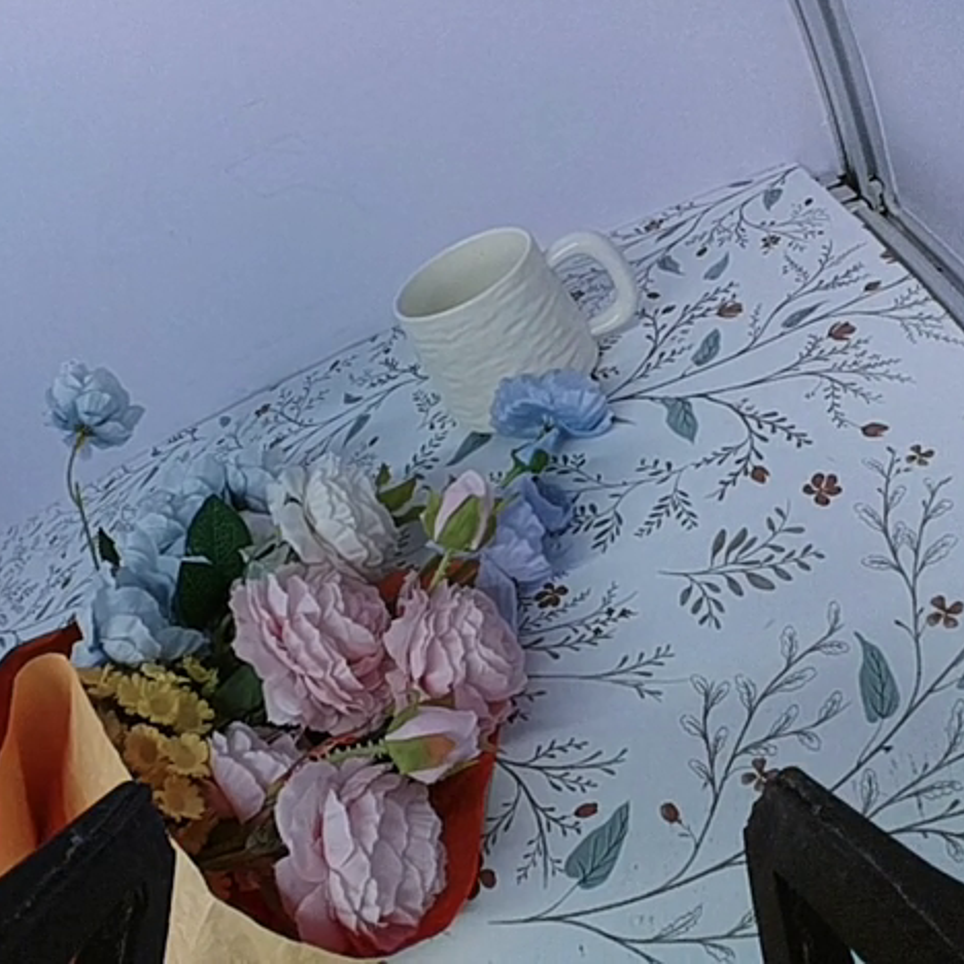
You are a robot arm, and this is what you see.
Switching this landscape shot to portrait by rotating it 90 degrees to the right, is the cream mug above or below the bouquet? below
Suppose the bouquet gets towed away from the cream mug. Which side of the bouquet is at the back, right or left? right
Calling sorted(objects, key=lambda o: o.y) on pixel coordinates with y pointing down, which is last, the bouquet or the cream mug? the bouquet
